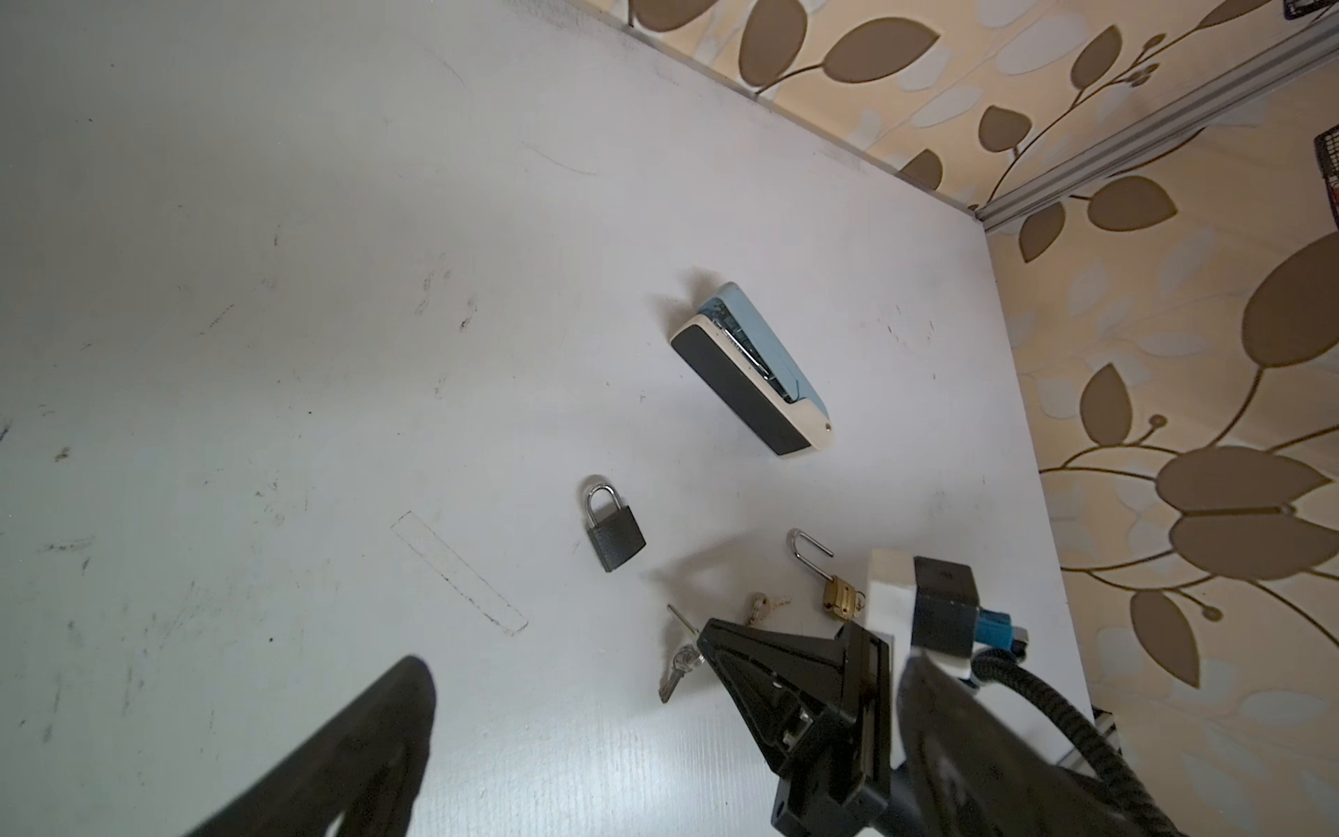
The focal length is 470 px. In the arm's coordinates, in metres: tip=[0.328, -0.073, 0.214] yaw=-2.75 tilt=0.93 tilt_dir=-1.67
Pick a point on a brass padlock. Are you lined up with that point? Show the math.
Brass padlock: at (841, 593)
Going straight down, the gripper lands at: (466, 622)
Offset right in the picture ~ 0.297 m
Offset up in the picture ~ 0.009 m
Picture right, in the arm's axes = (cos(yaw), sin(yaw)) = (cos(-2.75), sin(-2.75)) = (-0.924, -0.382)
Picture up, in the arm's axes = (-sin(yaw), cos(yaw)) = (0.382, -0.924)
Move = offset right * picture right + offset up * picture up = 0.297 * (-0.924, -0.382) + 0.009 * (0.382, -0.924) = (-0.271, -0.122) m
Target = tip + move = (0.328, -0.073) + (-0.271, -0.122) = (0.057, -0.195) m
Length of the move = sqrt((-0.271)**2 + (-0.122)**2) = 0.297 m
Lined up (within 0.02 m)? 0.297 >= 0.02, so no
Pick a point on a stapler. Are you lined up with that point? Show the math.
Stapler: at (754, 377)
Going straight down, the gripper lands at: (466, 622)
Offset right in the picture ~ 0.177 m
Offset up in the picture ~ 0.156 m
Picture right, in the arm's axes = (cos(yaw), sin(yaw)) = (cos(-2.75), sin(-2.75)) = (-0.924, -0.382)
Picture up, in the arm's axes = (-sin(yaw), cos(yaw)) = (0.382, -0.924)
Move = offset right * picture right + offset up * picture up = 0.177 * (-0.924, -0.382) + 0.156 * (0.382, -0.924) = (-0.104, -0.212) m
Target = tip + move = (0.328, -0.073) + (-0.104, -0.212) = (0.224, -0.285) m
Length of the move = sqrt((-0.104)**2 + (-0.212)**2) = 0.236 m
Lined up (within 0.02 m)? 0.236 >= 0.02, so no
